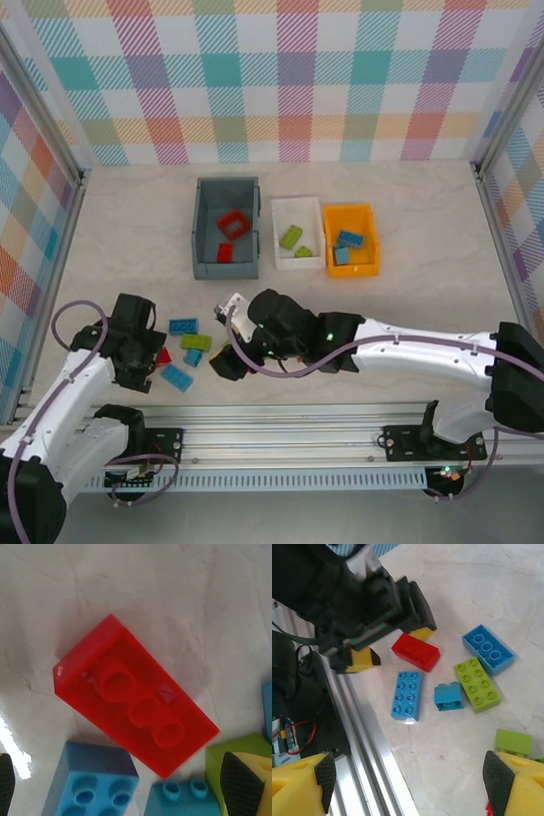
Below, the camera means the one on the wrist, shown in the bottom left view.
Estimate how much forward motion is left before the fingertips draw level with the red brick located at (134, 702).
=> 0.020 m
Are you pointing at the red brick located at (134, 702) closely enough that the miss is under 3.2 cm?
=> yes
